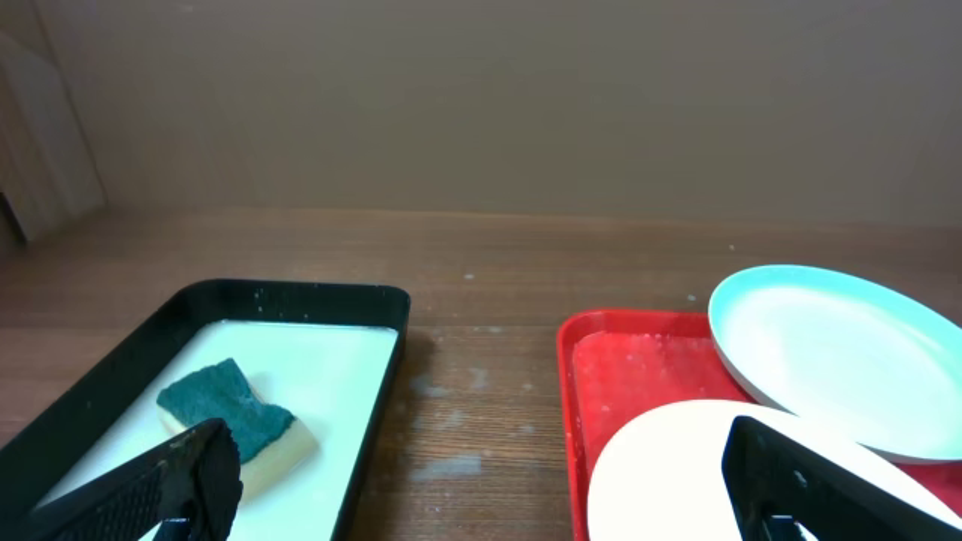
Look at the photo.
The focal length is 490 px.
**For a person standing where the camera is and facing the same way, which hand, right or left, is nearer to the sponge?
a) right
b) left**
b

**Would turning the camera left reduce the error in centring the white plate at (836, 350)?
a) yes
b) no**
b

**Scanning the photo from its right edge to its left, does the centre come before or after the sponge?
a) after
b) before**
b

